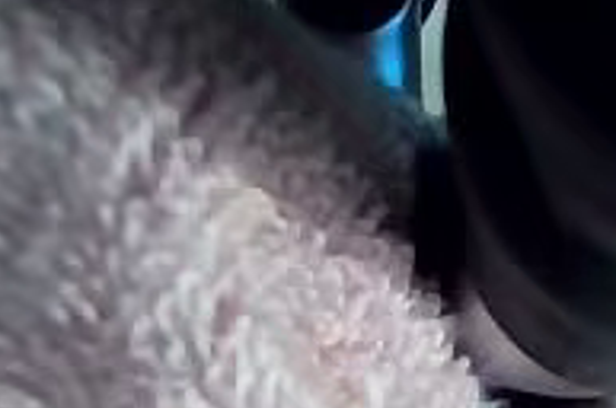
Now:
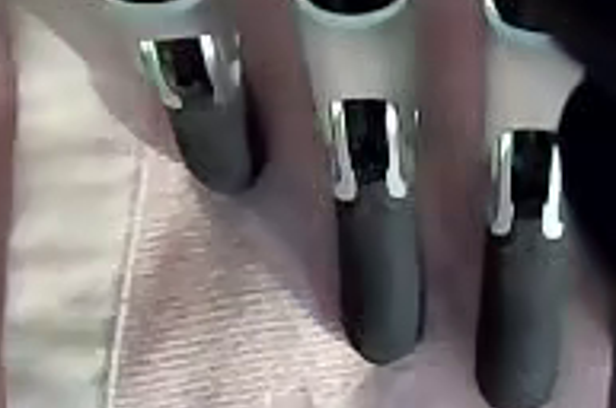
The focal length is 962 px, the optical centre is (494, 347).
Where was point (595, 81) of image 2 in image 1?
on the gripper
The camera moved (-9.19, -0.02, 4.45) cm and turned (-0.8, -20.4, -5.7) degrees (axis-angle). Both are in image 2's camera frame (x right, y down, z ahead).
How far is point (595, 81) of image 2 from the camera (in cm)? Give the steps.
In image 1: it moves with the camera, so can't triangulate
Estimated depth ≈ 7.0 cm
